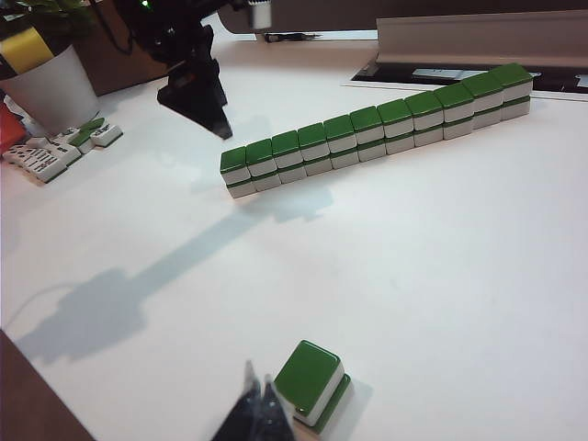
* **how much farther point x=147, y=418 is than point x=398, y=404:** 46 mm
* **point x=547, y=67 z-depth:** 535 mm
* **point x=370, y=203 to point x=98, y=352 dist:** 306 mm
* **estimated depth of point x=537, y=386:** 272 mm
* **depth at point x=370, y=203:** 443 mm
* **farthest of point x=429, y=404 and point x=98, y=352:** Point x=98, y=352
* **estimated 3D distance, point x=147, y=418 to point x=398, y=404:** 197 mm
